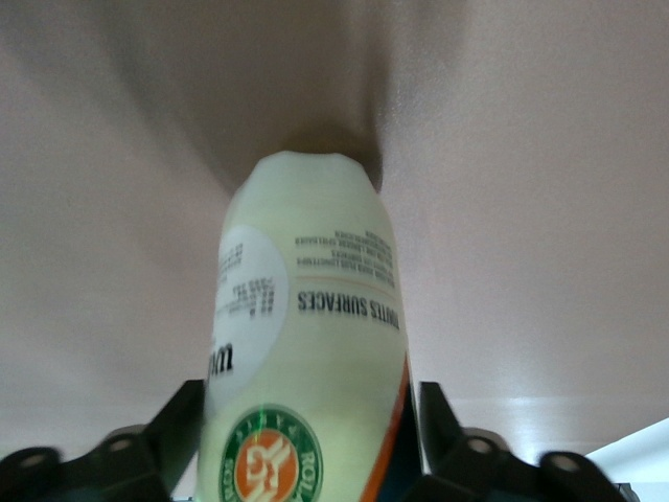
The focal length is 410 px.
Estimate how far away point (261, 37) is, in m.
0.138
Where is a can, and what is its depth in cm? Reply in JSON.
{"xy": [309, 313], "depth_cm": 12.2}
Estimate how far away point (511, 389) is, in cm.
44.0
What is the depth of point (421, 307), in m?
0.292
